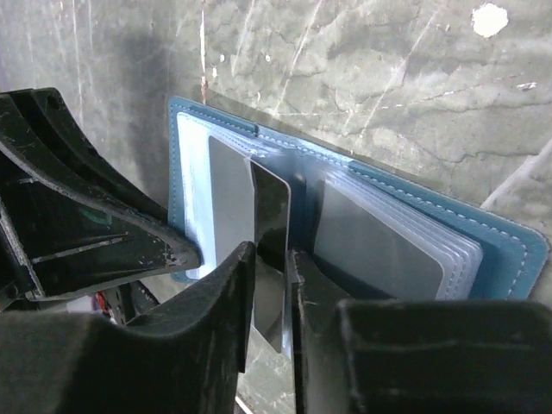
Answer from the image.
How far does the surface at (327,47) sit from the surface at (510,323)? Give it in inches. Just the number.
4.1
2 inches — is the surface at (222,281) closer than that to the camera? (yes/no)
No.
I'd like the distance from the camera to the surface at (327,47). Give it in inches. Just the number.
4.6
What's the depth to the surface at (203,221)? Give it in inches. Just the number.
7.1
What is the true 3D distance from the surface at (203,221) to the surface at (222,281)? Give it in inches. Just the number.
3.1
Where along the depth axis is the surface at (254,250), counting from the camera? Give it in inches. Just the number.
5.9
